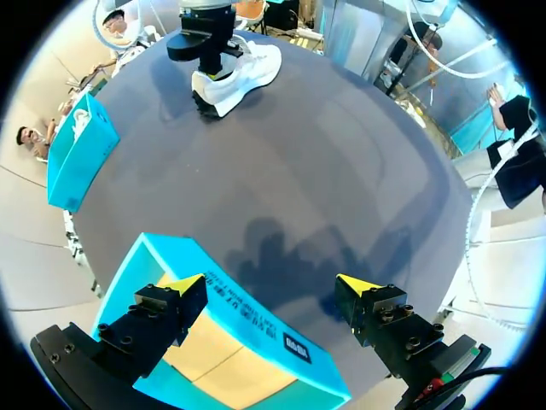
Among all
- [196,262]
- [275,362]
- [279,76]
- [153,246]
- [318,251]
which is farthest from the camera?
[279,76]

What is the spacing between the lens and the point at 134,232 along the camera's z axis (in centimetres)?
32.0

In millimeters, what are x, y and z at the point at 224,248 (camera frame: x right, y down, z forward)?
(-84, 72, 313)

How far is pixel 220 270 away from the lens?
0.963ft

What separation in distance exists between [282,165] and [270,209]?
0.090m

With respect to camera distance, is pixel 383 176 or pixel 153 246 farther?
pixel 383 176

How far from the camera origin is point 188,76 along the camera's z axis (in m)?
0.411

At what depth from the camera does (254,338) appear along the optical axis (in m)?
0.173

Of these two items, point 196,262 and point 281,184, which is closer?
point 196,262

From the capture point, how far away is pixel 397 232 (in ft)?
1.029

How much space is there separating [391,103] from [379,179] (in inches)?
11.12

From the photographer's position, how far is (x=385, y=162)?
0.343 meters

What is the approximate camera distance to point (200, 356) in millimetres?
263

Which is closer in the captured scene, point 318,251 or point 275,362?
point 275,362

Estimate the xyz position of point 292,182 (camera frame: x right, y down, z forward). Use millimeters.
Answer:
(39, -50, 335)

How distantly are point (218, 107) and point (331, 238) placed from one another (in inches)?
14.15

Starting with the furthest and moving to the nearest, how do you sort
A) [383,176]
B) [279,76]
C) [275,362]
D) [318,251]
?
[279,76] → [383,176] → [318,251] → [275,362]

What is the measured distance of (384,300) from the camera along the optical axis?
0.064 metres

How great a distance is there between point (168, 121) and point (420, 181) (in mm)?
660

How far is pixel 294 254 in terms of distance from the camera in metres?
0.310

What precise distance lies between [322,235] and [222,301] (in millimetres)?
204

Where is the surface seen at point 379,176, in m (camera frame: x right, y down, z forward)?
(0.233, -0.071, 0.337)

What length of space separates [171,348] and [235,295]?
24.3 cm
